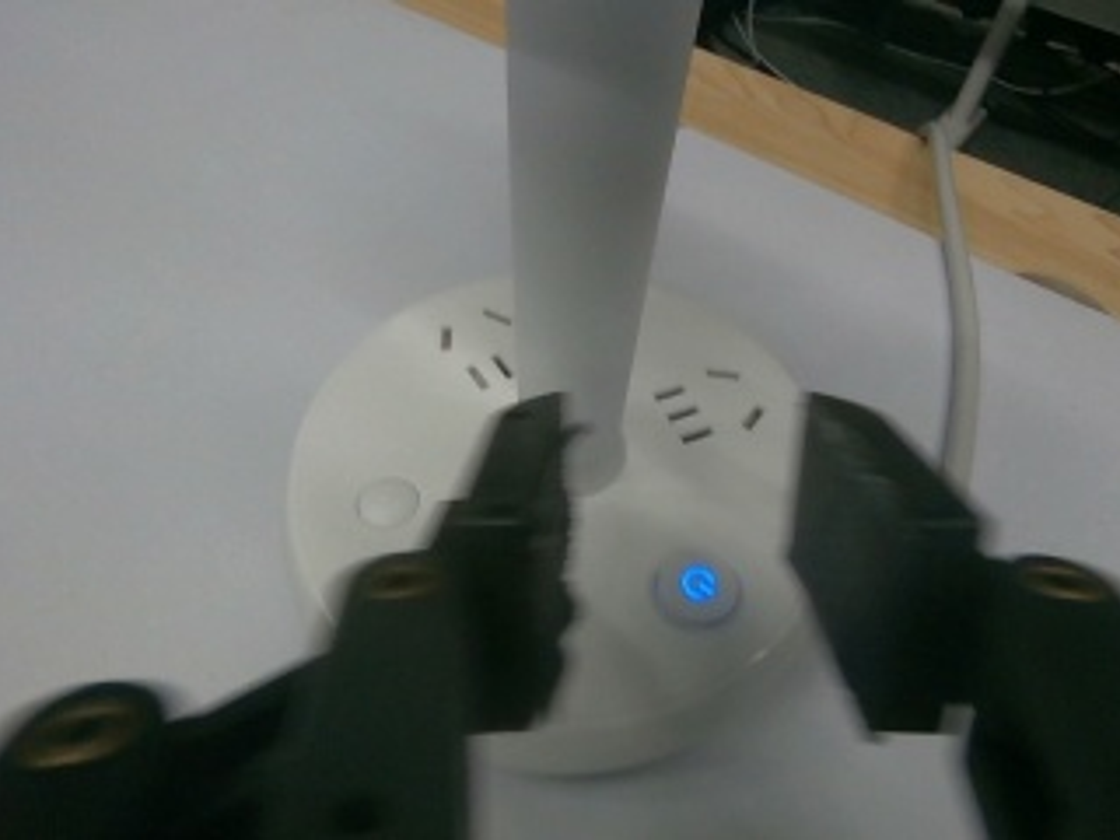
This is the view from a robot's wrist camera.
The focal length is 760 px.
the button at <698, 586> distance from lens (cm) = 14.5
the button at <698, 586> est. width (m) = 0.016
